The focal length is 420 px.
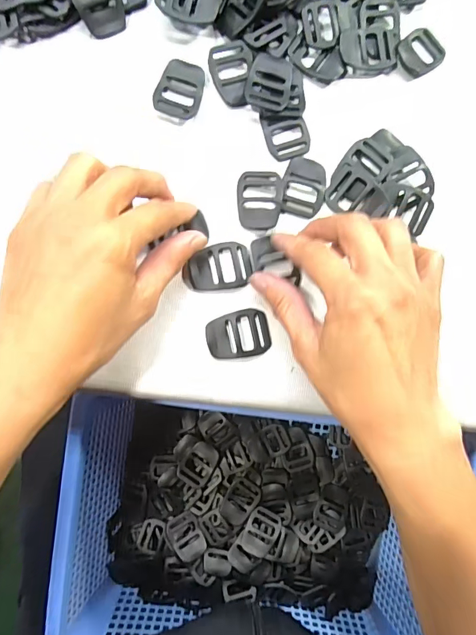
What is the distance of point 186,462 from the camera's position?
377 millimetres

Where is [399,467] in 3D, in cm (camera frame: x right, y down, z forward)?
(7.9, 7.4, 20.5)

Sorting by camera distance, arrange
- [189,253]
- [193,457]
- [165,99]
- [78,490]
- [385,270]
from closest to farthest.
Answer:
1. [385,270]
2. [189,253]
3. [165,99]
4. [78,490]
5. [193,457]

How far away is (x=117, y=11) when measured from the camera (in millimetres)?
269

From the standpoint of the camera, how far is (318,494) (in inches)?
15.22

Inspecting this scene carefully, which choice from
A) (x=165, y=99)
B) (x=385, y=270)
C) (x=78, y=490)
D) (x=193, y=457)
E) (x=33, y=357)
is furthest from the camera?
(x=193, y=457)

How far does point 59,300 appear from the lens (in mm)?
186

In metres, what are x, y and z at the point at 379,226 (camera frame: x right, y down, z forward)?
(0.076, -0.049, 0.224)

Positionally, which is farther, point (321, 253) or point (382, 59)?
point (382, 59)

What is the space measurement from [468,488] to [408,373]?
6.9 cm

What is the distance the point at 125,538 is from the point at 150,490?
0.05 metres

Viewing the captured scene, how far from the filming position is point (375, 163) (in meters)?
0.27

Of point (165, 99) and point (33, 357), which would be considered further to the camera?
point (165, 99)

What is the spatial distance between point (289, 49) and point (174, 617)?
0.46 m

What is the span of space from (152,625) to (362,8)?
502mm

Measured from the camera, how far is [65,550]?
310 millimetres

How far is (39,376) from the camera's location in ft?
0.61

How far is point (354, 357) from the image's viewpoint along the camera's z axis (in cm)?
19.8

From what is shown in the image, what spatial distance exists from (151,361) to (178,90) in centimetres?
17.4

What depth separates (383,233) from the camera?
0.22 meters

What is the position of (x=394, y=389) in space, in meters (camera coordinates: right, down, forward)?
(0.074, 0.034, 0.199)

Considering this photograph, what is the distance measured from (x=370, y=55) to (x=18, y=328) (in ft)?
0.91

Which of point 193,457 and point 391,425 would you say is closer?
point 391,425
